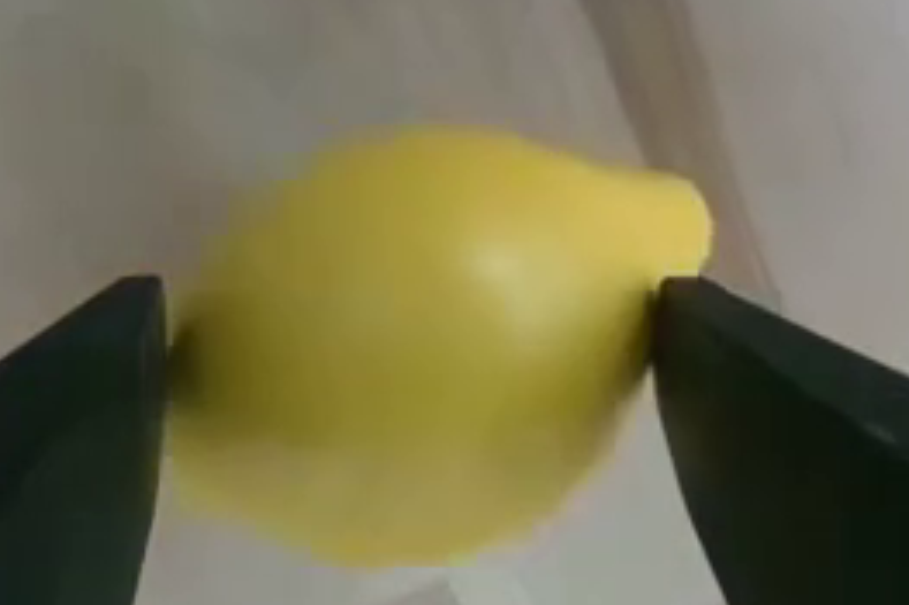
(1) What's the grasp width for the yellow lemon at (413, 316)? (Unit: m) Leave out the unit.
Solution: 0.041
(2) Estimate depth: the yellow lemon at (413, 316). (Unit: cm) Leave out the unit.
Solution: 10.0
